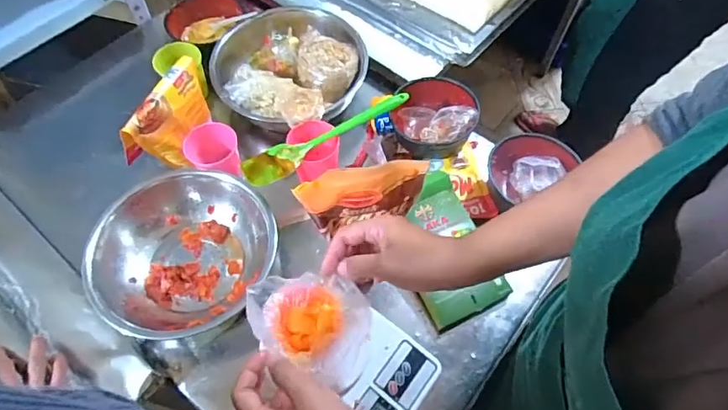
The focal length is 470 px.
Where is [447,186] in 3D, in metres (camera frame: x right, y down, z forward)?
(0.125, -0.028, 0.705)

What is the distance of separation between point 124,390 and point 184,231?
229 millimetres

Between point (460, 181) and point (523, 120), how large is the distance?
1.034m

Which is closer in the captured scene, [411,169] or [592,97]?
[411,169]

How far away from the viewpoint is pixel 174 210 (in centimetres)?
69.8

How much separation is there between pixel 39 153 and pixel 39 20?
230mm

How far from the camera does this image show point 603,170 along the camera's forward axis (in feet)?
1.332

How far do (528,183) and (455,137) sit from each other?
0.129m

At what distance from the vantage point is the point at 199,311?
0.654m

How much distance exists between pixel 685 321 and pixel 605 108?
3.734 ft

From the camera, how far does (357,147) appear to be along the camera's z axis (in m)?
0.823

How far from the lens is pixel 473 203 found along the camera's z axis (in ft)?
2.423

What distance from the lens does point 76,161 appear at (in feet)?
2.603

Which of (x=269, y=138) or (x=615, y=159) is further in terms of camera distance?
(x=269, y=138)

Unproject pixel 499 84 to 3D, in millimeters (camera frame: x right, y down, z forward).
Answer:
(508, -451, 1751)

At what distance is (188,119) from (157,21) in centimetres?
34.0

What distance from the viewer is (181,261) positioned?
2.316 feet

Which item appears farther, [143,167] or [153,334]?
[143,167]

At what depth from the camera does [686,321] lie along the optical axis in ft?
0.642

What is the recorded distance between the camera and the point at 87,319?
0.609m

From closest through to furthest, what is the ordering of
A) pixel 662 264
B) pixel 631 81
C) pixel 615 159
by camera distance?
pixel 662 264, pixel 615 159, pixel 631 81

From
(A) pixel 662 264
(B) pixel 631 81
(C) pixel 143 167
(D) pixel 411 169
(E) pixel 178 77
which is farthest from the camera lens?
(B) pixel 631 81

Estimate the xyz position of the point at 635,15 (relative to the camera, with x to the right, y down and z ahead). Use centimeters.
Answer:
(55.3, -38.5, 94.6)
